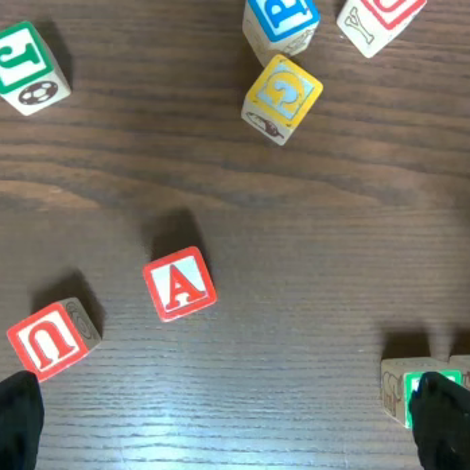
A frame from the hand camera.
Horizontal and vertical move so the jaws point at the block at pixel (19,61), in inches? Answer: Move the gripper 4.0 inches to the left and 2.3 inches up.
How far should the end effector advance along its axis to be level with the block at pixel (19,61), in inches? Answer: 6.4 inches more.
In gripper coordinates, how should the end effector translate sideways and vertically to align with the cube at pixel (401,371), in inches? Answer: Aligning the claw with the cube at pixel (401,371) in the end effector's frame takes 3.6 inches to the right and 3.4 inches down.
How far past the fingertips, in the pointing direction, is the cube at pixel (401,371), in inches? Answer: 4.0 inches or so.
